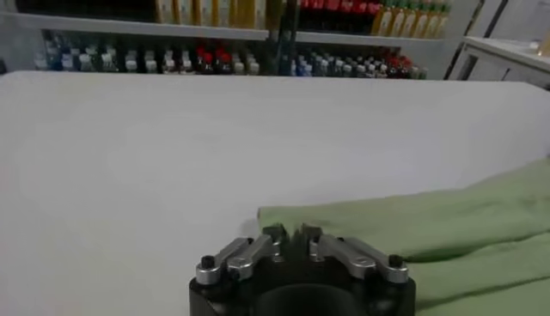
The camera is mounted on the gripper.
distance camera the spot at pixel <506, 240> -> 11.2 inches
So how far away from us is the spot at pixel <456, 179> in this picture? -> 14.6 inches
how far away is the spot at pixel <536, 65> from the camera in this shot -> 43.5 inches
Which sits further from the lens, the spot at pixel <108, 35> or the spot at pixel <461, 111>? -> the spot at pixel <108, 35>
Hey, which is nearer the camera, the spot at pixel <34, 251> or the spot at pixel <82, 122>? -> the spot at pixel <34, 251>
